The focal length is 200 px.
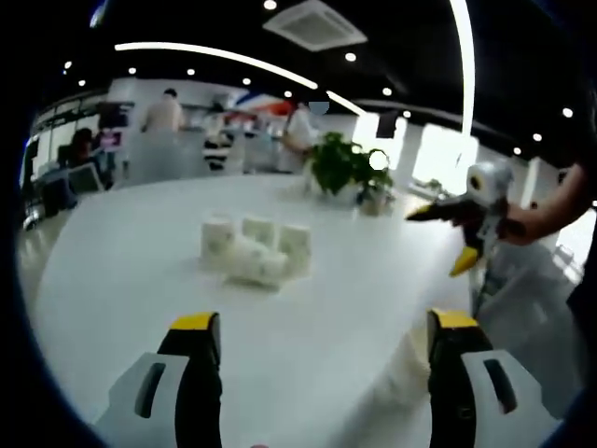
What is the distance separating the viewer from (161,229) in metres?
0.37

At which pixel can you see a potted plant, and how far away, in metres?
[348, 167], 0.722 metres

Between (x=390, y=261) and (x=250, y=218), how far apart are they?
13.13 inches

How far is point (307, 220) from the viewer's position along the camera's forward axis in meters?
0.60

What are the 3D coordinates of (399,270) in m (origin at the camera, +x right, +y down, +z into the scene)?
(0.187, 0.093, 0.425)

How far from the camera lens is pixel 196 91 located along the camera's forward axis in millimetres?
3061

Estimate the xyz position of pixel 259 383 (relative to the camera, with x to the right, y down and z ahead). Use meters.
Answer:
(-0.060, 0.157, 0.152)

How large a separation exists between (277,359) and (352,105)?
6.05 meters

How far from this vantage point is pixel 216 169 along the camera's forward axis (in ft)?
7.18

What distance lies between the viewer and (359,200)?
34.32 inches

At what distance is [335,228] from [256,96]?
534.4cm

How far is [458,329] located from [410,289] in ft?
1.05

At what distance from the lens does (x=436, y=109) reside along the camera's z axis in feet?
11.03

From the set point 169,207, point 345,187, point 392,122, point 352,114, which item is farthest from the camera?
point 352,114

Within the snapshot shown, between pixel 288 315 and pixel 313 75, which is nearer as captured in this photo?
pixel 288 315

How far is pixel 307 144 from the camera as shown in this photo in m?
1.48

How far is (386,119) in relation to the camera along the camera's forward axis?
1.99m

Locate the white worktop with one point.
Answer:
[131, 244]

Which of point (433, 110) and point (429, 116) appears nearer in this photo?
point (433, 110)
